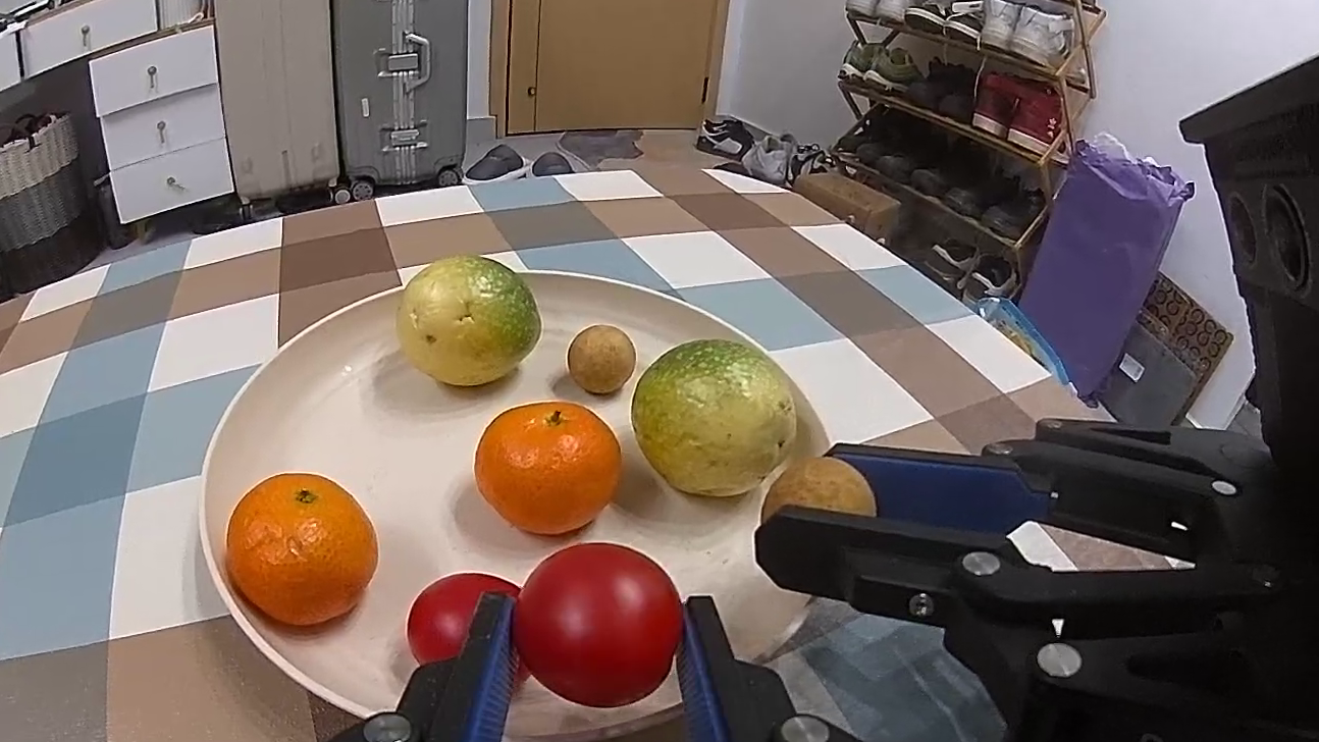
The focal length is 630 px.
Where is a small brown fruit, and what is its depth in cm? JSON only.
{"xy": [601, 359], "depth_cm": 25.3}
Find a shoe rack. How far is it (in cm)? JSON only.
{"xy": [971, 76], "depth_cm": 126.6}
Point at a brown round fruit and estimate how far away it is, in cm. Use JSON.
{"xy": [819, 489], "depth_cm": 14.9}
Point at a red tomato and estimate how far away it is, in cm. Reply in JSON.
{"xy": [441, 622], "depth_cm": 14.9}
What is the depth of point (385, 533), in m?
0.206
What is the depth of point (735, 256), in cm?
40.4
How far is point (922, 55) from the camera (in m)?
1.409
